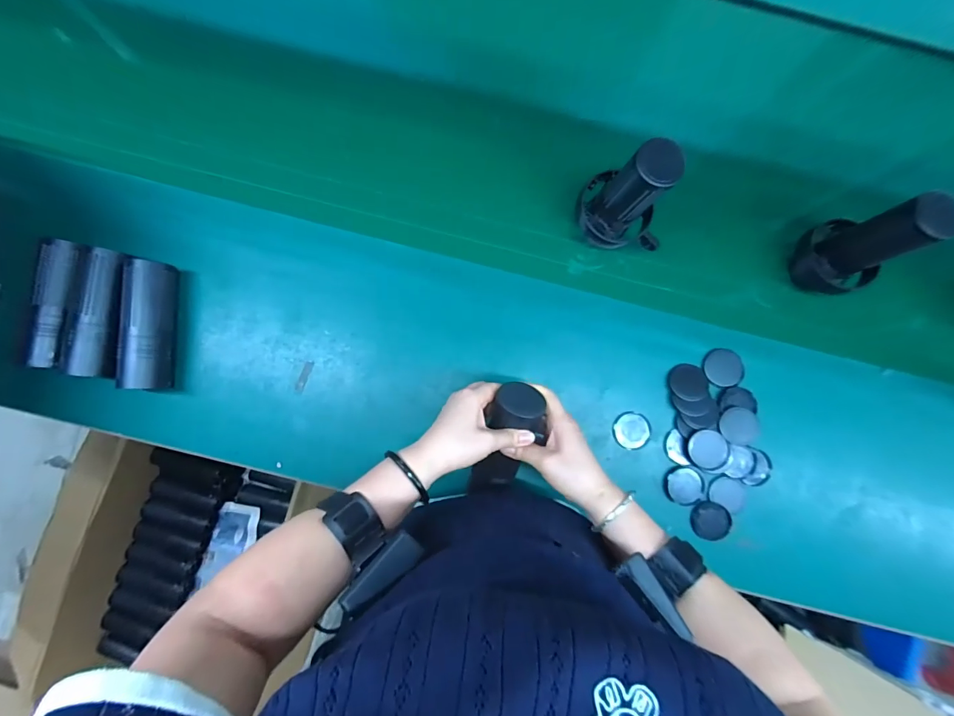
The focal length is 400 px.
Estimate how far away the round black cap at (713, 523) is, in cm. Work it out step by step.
Edges: (689, 520), (732, 520)
True span ~ 5.8 cm
Span in the image = 732 - 689 = 43 px
Depth = focal length * true span / span in the image = 400 * 5.8 / 43 = 54.0 cm
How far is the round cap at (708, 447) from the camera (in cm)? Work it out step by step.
Edges: (686, 450), (729, 450)
True span ~ 5.7 cm
Span in the image = 729 - 686 = 43 px
Depth = focal length * true span / span in the image = 400 * 5.7 / 43 = 53.0 cm
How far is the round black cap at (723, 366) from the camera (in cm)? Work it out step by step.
Edges: (701, 367), (744, 367)
True span ~ 6.0 cm
Span in the image = 744 - 701 = 43 px
Depth = focal length * true span / span in the image = 400 * 6.0 / 43 = 55.8 cm
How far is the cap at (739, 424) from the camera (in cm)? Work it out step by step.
Edges: (718, 426), (759, 426)
True span ~ 5.6 cm
Span in the image = 759 - 718 = 41 px
Depth = focal length * true span / span in the image = 400 * 5.6 / 41 = 54.6 cm
